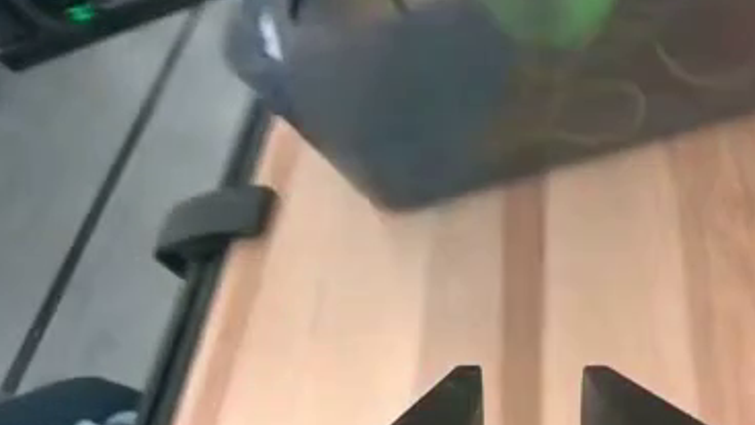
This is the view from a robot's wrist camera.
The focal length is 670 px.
Q: Is the gripper to the left of the dark grey translucent tray at (552, 25) in the image? Format: JSON
A: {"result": true}
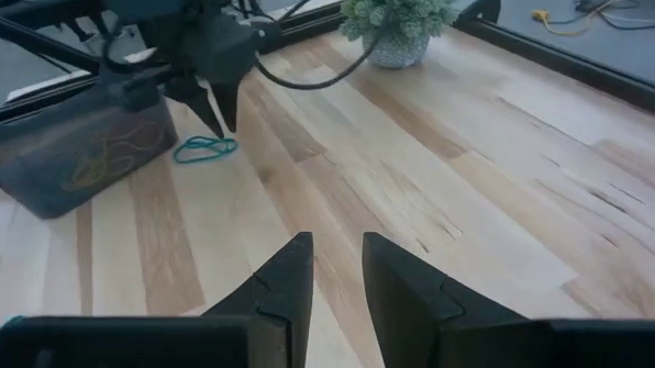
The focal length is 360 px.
Q: Is the gripper to the left of the bin at (29, 170) in the image? Format: JSON
A: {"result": false}
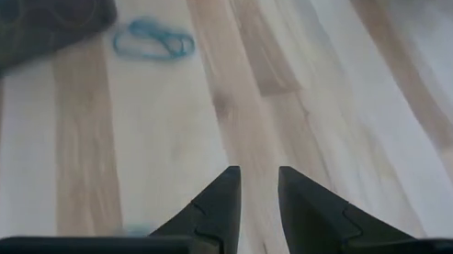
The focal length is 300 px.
Q: Is the gripper to the left of the bin at (20, 8) in the image? Format: JSON
A: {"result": false}
